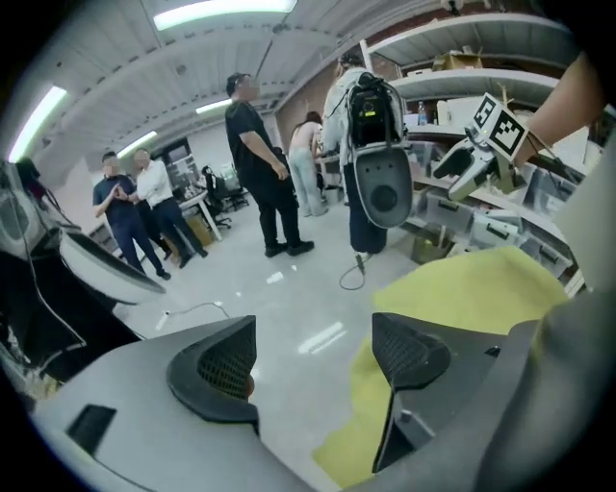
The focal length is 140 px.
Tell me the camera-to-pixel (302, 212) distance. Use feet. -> 7.0 feet
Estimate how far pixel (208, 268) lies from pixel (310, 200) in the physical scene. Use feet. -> 5.1 feet
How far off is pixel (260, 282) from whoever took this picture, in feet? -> 3.9 feet
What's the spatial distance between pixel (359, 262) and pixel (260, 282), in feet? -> 2.8 feet
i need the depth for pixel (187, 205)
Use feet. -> 5.2 feet
